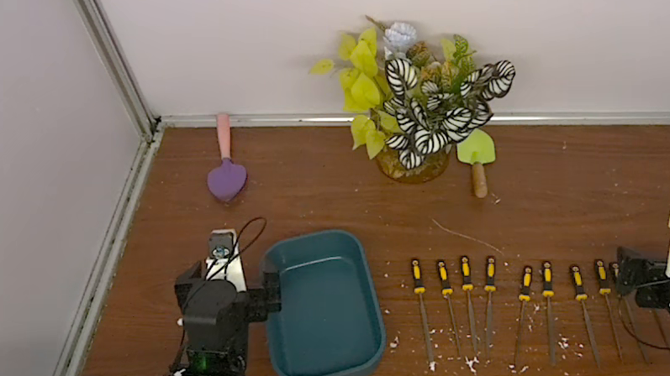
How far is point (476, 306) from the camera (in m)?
0.97
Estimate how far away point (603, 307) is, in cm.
97.1
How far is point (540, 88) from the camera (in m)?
1.21
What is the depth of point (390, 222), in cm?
108.4
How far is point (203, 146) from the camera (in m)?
1.21
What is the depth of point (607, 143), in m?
1.21
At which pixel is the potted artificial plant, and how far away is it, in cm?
(408, 101), 90.1 cm
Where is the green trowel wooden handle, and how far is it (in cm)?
(479, 150), 119.3 cm
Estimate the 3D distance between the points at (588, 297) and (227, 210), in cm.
64.9
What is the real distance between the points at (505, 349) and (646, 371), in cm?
20.9
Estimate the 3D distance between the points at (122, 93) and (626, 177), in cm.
98.1
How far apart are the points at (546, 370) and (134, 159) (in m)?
0.90
